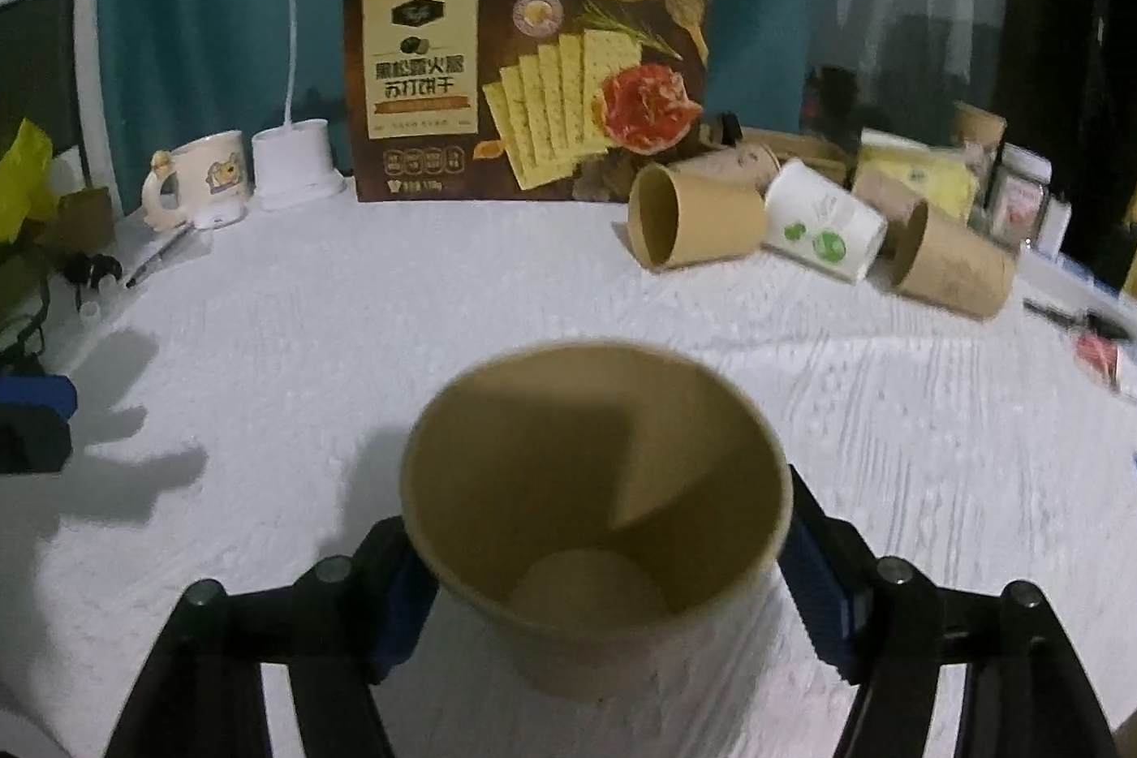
<question>From the camera's perspective, is 'to the right of the mug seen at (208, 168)' a wrong description of where the brown paper cup seen at (682, 219) is?</question>
<answer>No</answer>
<question>Counting pixel rows from the top of the image, which of the white desk lamp or the tan paper cup seen at (596, 494) has the lower row index?</question>
<answer>The white desk lamp</answer>
<question>Suppose the picture is spun 180°: on which side of the mug does the tan paper cup seen at (596, 494) land, left or right?</question>
<answer>Left</answer>
<question>Hit the white desk lamp from its left side, as seen in the image: would it move toward the picture's middle?</question>
<answer>Yes</answer>
<question>An arrow in the image starts at the tan paper cup seen at (596, 494) and ends at the white desk lamp. Ignoring vertical movement, which way does it point, right or left?</question>
<answer>Left</answer>
<question>Which fits the blank to make this false, closer to or farther from: 'the tan paper cup seen at (596, 494) is ___ the camera than the white desk lamp'?</question>
<answer>Farther from</answer>
